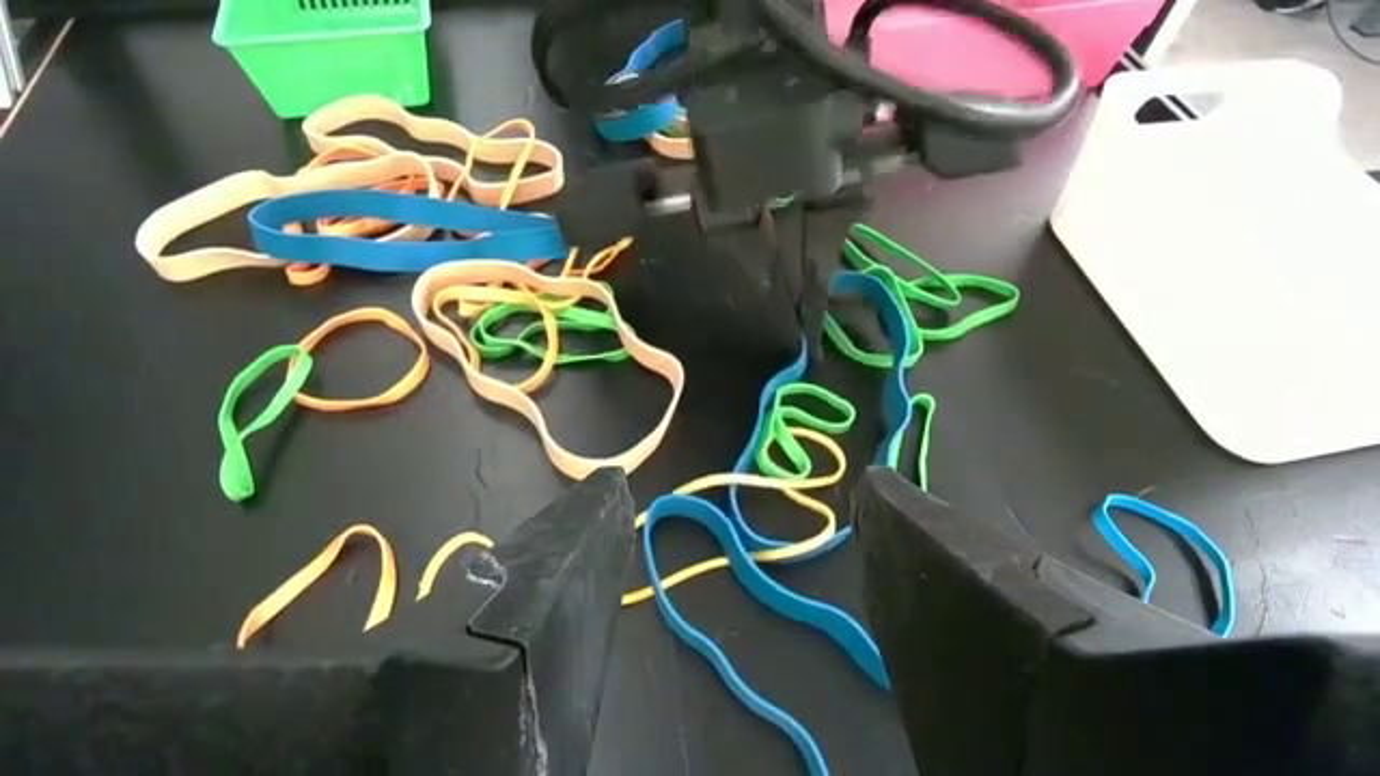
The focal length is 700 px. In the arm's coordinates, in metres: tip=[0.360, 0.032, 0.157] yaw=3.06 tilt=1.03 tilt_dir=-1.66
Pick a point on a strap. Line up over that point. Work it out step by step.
Strap: pixel (281, 600)
Spot straight below the gripper: (707, 735)
Error right in the picture ≈ -0.154 m
Error up in the picture ≈ 0.041 m
Picture right, in the arm's axes = (cos(yaw), sin(yaw)) = (cos(3.06), sin(3.06)) = (-0.997, 0.082)
Picture up, in the arm's axes = (-sin(yaw), cos(yaw)) = (-0.082, -0.997)
Move = error right × picture right + error up × picture up = -0.154 × (-0.997, 0.082) + 0.041 × (-0.082, -0.997) = (0.150, -0.054) m
New position = tip + move = (0.360, 0.032) + (0.150, -0.054) = (0.510, -0.022) m
Length of the move = √(0.150² + (-0.054)²) = 0.159 m
Lined up already (within 0.02 m)? 0.159 ≥ 0.02, so no
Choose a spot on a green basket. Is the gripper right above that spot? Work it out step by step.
Green basket: pixel (324, 50)
Spot straight below the gripper: (707, 735)
Error right in the picture ≈ -0.213 m
Error up in the picture ≈ 0.334 m
Picture right, in the arm's axes = (cos(yaw), sin(yaw)) = (cos(3.06), sin(3.06)) = (-0.997, 0.082)
Picture up, in the arm's axes = (-sin(yaw), cos(yaw)) = (-0.082, -0.997)
Move = error right × picture right + error up × picture up = -0.213 × (-0.997, 0.082) + 0.334 × (-0.082, -0.997) = (0.185, -0.350) m
New position = tip + move = (0.360, 0.032) + (0.185, -0.350) = (0.545, -0.318) m
Length of the move = √(0.185² + (-0.350)²) = 0.396 m
Lined up (within 0.02 m)? 0.396 ≥ 0.02, so no
